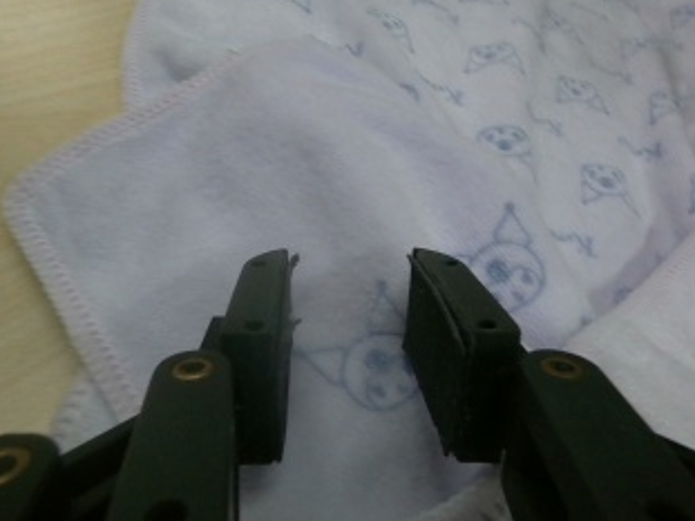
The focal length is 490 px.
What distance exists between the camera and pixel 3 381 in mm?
109

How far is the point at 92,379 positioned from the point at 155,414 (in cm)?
4.6

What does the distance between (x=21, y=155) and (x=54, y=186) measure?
0.03 meters

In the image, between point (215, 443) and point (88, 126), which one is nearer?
point (215, 443)

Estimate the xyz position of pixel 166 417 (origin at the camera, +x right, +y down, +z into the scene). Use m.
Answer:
(-0.023, 0.020, 0.059)

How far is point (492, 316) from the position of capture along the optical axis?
81 millimetres

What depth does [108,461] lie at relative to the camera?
2.51 inches

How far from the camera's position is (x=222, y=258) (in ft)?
0.42

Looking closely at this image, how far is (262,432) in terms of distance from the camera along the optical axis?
0.253 ft

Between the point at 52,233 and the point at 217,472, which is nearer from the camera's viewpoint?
the point at 217,472

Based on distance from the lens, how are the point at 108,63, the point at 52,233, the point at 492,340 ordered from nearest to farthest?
the point at 492,340, the point at 52,233, the point at 108,63

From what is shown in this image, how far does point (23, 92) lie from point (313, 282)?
11.5cm

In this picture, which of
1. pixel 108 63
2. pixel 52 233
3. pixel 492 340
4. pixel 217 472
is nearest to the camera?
pixel 217 472

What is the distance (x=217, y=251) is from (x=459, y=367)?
2.97 inches

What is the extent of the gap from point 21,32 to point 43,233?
97 mm

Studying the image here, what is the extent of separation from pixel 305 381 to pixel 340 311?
0.069 ft

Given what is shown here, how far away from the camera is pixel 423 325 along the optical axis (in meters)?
0.10

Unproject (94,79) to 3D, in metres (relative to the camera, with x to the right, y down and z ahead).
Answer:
(-0.088, -0.063, 0.161)

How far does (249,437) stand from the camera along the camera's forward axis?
77 mm

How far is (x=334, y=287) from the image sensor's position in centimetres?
13.0

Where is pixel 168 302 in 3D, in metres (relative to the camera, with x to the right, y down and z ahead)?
(-0.044, 0.010, 0.115)

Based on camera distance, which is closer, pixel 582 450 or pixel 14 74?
pixel 582 450

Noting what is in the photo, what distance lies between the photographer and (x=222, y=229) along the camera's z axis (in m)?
0.14
